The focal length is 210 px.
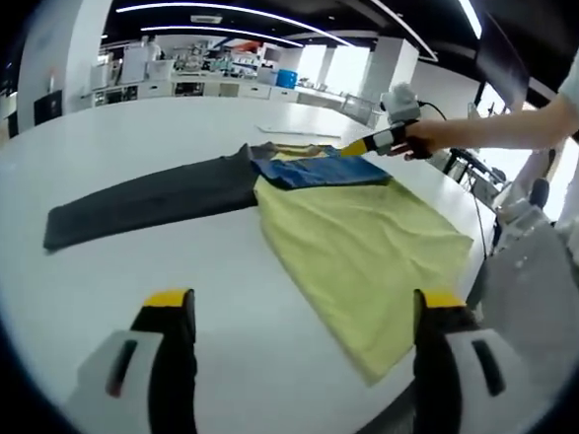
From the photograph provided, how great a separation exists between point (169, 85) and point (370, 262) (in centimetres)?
241.5

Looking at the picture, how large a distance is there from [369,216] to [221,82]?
8.231 feet

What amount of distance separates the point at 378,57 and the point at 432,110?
1.807 meters

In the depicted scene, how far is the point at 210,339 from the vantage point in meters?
0.131

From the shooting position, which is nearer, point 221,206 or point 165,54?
point 221,206

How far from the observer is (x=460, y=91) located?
2881mm

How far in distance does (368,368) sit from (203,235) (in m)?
0.206

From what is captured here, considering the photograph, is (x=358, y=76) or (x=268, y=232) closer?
(x=268, y=232)

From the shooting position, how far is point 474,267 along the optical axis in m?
0.254

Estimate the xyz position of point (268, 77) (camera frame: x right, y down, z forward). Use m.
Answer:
(-0.332, -2.004, 2.515)

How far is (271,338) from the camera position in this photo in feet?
0.472

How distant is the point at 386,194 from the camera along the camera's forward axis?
381mm

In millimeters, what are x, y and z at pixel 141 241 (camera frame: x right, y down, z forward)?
(-159, 28, 181)

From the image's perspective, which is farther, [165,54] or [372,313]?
[165,54]

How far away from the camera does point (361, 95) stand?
4.016 metres

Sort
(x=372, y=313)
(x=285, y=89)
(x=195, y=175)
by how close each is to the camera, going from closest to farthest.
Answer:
(x=372, y=313) → (x=195, y=175) → (x=285, y=89)

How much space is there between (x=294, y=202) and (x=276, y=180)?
0.183 feet

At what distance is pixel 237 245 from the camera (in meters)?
0.213

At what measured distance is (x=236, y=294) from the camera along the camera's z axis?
16.9 cm

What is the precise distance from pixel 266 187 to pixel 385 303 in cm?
22.0

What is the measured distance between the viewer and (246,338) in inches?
5.49

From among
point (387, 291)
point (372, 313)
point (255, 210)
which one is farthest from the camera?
point (255, 210)

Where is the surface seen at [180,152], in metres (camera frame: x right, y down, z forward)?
(-0.210, -0.120, 0.347)
